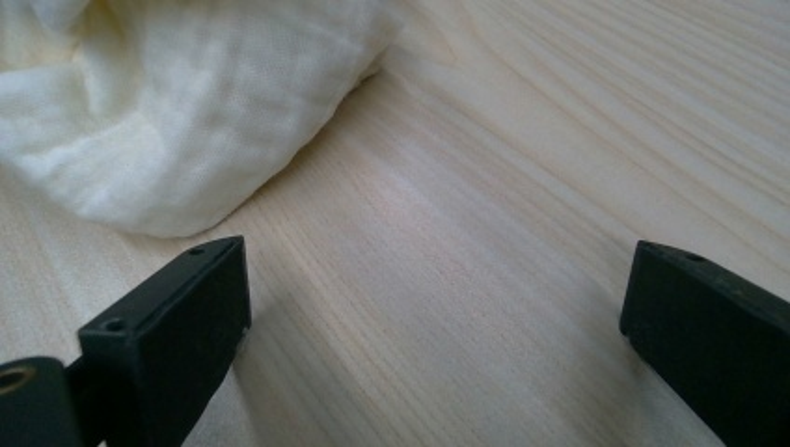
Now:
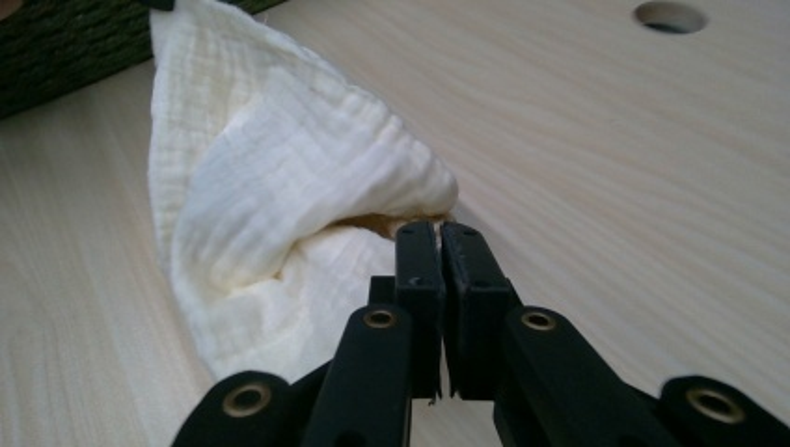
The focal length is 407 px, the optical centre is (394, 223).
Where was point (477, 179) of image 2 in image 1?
out of view
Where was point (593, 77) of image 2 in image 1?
out of view
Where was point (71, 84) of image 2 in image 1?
out of view
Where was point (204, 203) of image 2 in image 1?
out of view
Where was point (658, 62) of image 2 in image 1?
out of view
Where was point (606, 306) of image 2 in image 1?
[725, 114]
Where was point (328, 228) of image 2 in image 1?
out of view
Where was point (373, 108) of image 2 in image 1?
out of view
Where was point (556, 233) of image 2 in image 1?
[642, 36]
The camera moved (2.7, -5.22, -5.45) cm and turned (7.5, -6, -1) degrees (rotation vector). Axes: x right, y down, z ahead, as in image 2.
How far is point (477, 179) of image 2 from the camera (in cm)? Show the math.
Same point in image 1: out of view, so can't triangulate
Estimated depth: about 22.1 cm
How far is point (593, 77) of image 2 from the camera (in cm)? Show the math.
Same point in image 1: out of view, so can't triangulate
Estimated depth: about 26.4 cm
